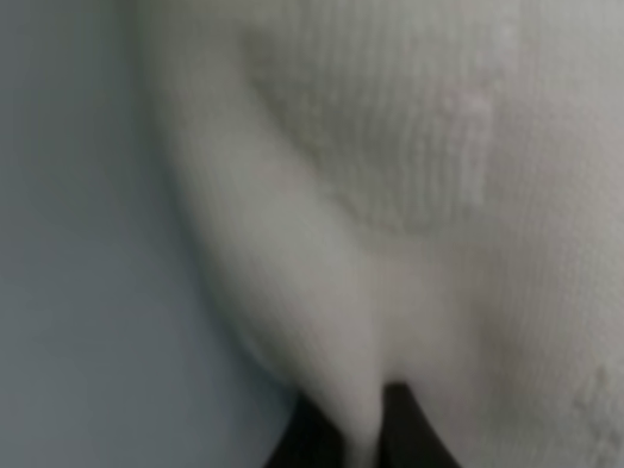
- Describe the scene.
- A blurry close-up shows pale, off-white ribbed fabric filling much of the view. A plain grey-blue surface is on the left, and dark gripper tips show at the bottom edge.
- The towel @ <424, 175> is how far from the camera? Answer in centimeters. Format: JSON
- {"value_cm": 9.4}
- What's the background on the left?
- A plain grey-blue surface
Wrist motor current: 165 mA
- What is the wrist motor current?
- 165 mA
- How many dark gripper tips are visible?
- There are two dark tips visible.
